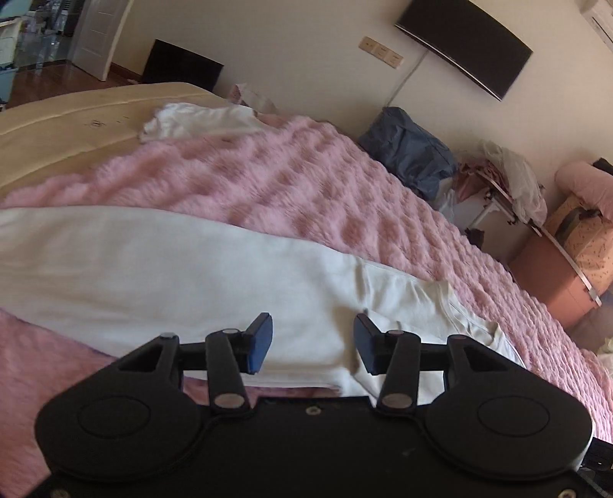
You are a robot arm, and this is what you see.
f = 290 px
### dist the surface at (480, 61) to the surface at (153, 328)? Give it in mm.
Roughly 1793 mm in a straight line.

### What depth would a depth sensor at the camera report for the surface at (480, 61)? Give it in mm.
The depth is 1139 mm.

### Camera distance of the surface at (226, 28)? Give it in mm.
Around 1447 mm.

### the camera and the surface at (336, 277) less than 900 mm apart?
Yes.

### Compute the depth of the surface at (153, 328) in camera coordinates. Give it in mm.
Depth: 189 mm.

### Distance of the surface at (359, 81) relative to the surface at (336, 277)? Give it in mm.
I'd say 1547 mm.

